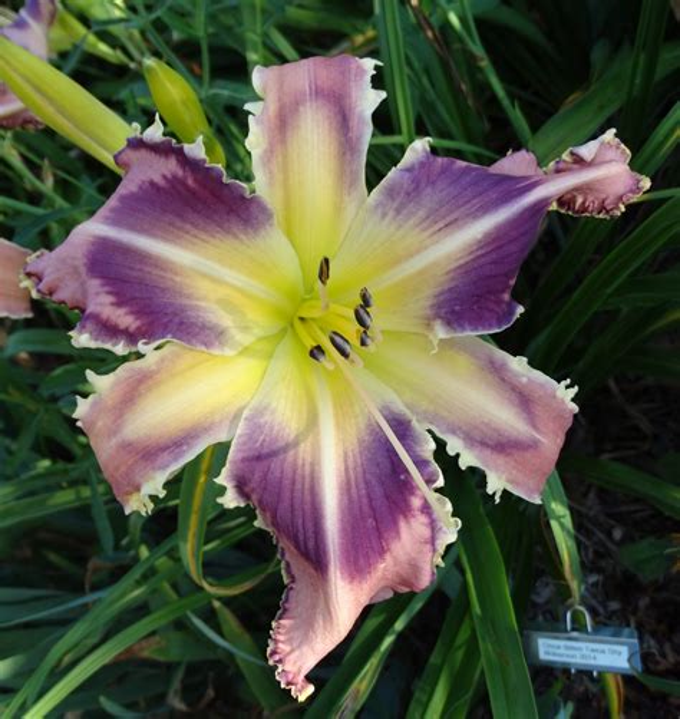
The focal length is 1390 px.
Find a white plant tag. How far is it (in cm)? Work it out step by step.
Location: (586, 649)
Edges: (524, 645), (639, 652)
Size in the image = sqrt((639 - 524)^2 + (652 - 645)^2) = 115 px
True size ≈ 8.0 cm
Distance = focal length * true size / size in the image = 1390 * 8.0 / 115 = 96.7 cm
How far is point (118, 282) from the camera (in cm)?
80.5
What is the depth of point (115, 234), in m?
0.801
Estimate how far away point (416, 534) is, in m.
0.848
